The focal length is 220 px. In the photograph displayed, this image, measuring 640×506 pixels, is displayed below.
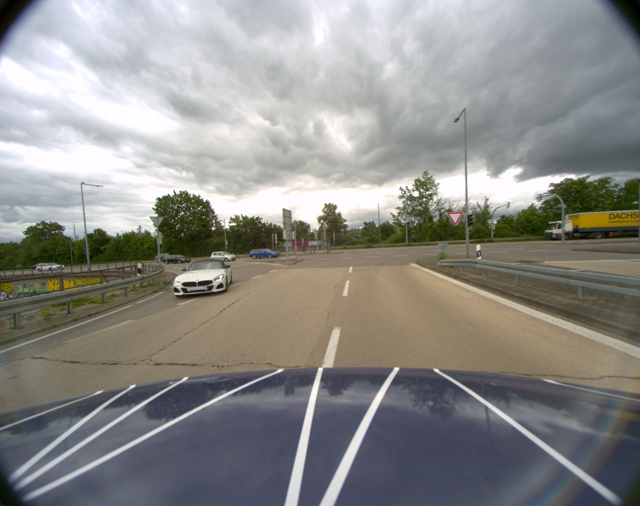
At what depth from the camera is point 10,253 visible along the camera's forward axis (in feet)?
219

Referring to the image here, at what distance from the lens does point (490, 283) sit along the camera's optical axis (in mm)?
7871

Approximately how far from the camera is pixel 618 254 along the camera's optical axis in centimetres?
1564

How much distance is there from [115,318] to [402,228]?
46825 mm

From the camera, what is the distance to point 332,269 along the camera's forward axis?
15.6 meters

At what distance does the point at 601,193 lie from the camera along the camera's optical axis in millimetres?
36495

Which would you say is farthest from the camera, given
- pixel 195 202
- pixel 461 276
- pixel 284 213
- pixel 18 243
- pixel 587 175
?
pixel 18 243

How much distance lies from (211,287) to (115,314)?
108 inches

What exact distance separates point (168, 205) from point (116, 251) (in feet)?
74.0

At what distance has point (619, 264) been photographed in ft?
37.2

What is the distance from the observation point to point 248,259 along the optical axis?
33.6 metres

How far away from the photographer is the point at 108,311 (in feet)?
23.7

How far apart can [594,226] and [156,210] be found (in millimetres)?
82562

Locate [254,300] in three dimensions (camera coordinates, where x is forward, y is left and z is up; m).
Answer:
(7.91, 2.36, -1.59)

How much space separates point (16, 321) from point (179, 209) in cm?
5322

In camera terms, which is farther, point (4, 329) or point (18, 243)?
point (18, 243)

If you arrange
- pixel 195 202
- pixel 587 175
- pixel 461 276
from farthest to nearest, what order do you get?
pixel 195 202
pixel 587 175
pixel 461 276

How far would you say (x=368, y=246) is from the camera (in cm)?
4509

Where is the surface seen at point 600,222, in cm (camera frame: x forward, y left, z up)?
(3403, -4233, 496)

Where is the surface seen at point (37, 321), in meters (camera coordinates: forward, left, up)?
(6.20, 7.82, -1.82)

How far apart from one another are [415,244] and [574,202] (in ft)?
86.9

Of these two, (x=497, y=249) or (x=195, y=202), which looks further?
(x=195, y=202)

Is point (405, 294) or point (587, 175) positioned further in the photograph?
point (587, 175)
